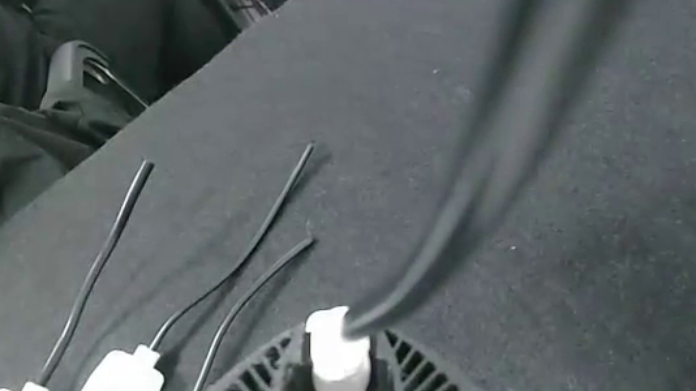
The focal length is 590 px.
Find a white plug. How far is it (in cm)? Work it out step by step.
Location: (342, 365)
Opposite edges: (313, 367), (370, 365)
Span in pixels = sqrt((370 - 313)^2 + (367 - 365)^2) = 57 px
Real span: about 1.2 cm
Distance from the camera = focal length * real span / span in pixels = 590 * 1.2 / 57 = 12.4 cm
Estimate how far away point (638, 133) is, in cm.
23.4
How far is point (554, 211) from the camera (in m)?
0.23
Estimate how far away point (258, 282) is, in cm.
28.4
